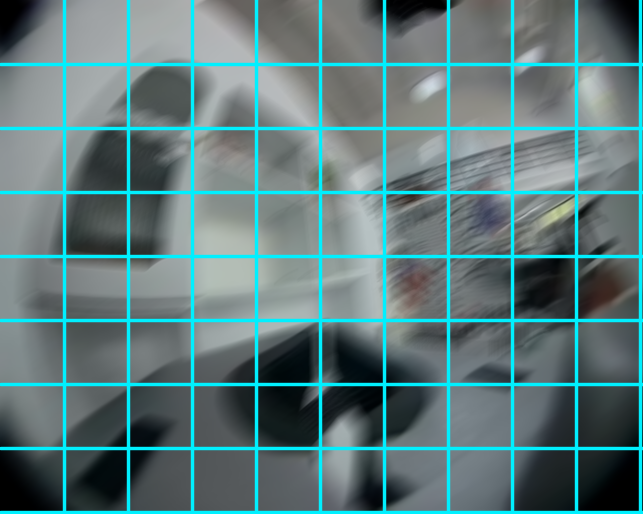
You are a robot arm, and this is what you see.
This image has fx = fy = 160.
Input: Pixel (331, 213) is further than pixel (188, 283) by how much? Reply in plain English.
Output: Depth-wise, pixel (331, 213) exceeds pixel (188, 283) by 509 millimetres.
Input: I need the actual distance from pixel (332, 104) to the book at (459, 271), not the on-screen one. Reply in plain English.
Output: distance from pixel (332, 104) to the book at (459, 271) is roughly 6043 millimetres
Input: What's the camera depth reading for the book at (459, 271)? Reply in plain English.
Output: Relative to the camera, the book at (459, 271) sits at a depth of 196 millimetres.
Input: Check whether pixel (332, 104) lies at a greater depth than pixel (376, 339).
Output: Yep.
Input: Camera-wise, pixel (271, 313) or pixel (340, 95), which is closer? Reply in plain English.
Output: When pixel (271, 313) and pixel (340, 95) are compared by distance to the camera, the closer is pixel (271, 313).
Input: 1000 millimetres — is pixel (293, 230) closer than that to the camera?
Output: Yep.
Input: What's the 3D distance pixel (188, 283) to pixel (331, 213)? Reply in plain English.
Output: The straight-line distance between pixel (188, 283) and pixel (331, 213) is 629 millimetres.
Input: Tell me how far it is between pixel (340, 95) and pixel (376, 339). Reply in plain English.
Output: The 3D distance between pixel (340, 95) and pixel (376, 339) comes to 6126 millimetres.
